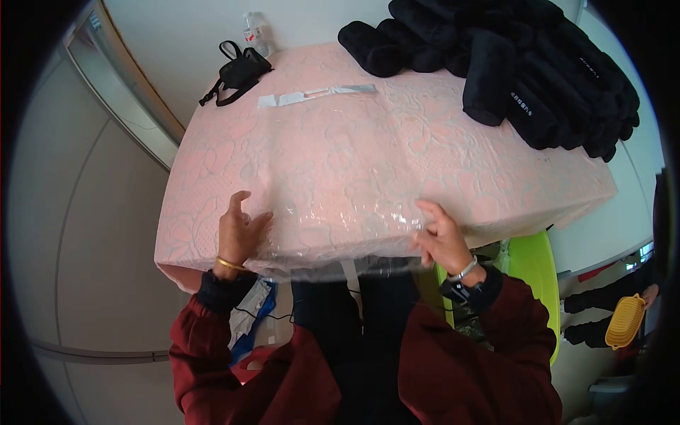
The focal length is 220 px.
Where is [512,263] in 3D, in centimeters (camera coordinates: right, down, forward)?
(83.4, 19.7, 78.1)

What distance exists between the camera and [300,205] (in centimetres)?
38.3

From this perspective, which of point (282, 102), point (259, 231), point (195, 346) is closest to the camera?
point (195, 346)

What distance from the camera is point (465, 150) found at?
405 millimetres

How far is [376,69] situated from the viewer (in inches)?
18.62

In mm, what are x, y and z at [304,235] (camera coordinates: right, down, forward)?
(-58, 23, 362)

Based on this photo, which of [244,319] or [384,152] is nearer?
[384,152]

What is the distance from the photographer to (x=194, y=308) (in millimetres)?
250

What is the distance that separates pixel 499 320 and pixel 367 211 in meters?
0.292

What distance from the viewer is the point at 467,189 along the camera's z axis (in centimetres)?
37.2

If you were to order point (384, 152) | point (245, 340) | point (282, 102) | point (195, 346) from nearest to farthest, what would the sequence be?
point (195, 346)
point (384, 152)
point (282, 102)
point (245, 340)

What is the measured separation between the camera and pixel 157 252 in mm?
373

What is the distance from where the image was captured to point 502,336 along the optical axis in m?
0.235

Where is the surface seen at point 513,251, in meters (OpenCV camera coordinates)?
(0.837, 0.138, 0.784)

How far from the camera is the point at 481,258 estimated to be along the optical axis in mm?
795

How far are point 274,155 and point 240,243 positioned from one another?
21.3 cm

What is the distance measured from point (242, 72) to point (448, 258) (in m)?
0.797

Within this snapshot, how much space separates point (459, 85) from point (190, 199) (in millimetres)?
809

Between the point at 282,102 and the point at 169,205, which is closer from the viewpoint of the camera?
the point at 169,205

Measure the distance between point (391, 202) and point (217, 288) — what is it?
31.6 centimetres

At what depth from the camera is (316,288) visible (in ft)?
1.808

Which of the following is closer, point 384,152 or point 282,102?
point 384,152

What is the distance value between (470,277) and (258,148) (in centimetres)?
48.1
